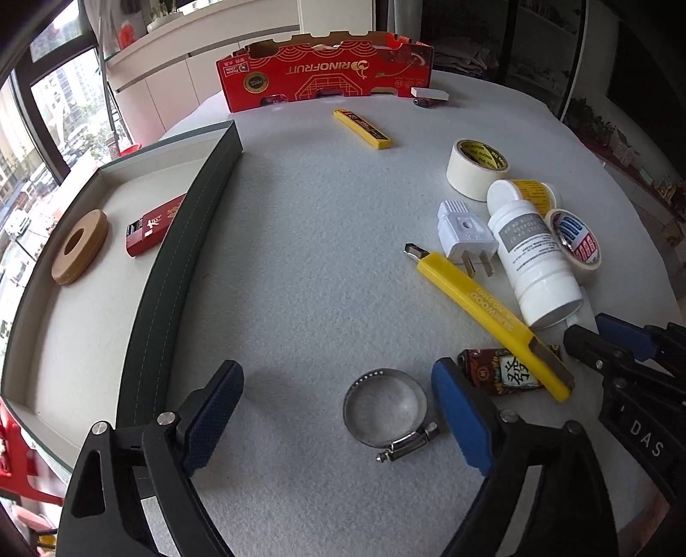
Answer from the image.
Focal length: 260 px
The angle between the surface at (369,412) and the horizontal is 1°.
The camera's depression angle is 58°.
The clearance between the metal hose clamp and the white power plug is 6.8 centimetres.
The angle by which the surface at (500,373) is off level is 1°.
